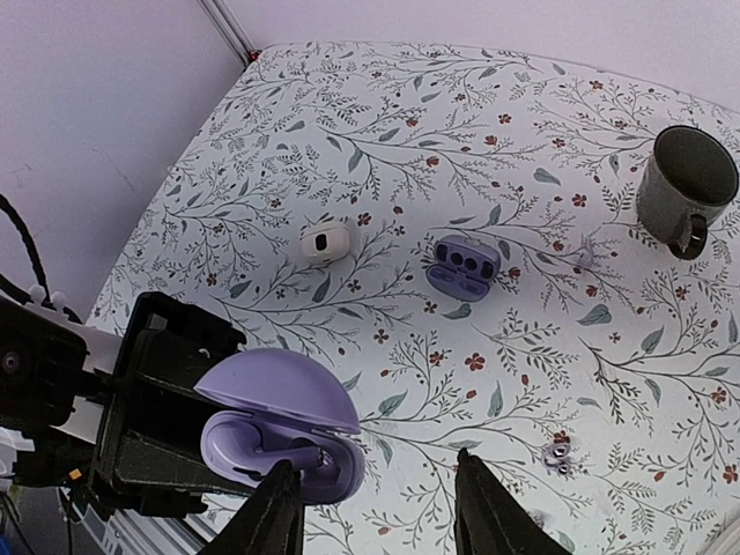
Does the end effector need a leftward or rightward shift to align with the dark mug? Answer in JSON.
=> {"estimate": "right"}
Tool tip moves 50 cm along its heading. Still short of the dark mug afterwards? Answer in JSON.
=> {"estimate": false}
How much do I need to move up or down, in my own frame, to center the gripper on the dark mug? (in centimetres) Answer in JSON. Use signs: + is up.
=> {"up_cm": 4.7}
